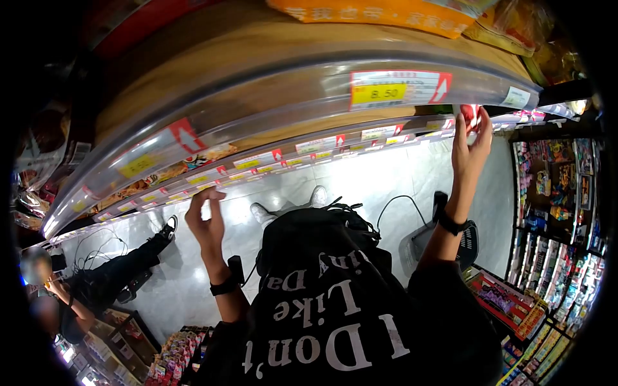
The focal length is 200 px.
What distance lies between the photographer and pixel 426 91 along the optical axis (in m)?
0.125

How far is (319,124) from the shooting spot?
0.346 m

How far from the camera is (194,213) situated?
30.9cm

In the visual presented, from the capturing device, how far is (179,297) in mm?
1530

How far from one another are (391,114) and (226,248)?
5.236 ft

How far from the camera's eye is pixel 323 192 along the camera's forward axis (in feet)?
4.762

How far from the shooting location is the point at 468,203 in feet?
0.957

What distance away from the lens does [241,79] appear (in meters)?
0.096

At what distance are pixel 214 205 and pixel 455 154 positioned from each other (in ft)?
1.447

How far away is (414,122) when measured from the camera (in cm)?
36.3

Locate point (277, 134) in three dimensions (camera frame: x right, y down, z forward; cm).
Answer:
(-6.3, -10.9, 33.9)

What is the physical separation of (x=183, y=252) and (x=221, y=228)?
1516mm

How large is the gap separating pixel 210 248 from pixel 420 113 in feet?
1.695

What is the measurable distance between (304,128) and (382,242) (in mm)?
1435

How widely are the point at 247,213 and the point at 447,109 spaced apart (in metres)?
1.444

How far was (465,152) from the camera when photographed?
261 millimetres

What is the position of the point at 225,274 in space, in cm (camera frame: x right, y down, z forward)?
(-18.7, 17.0, 37.2)

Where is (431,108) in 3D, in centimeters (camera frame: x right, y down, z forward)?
(26.2, -19.1, 34.8)
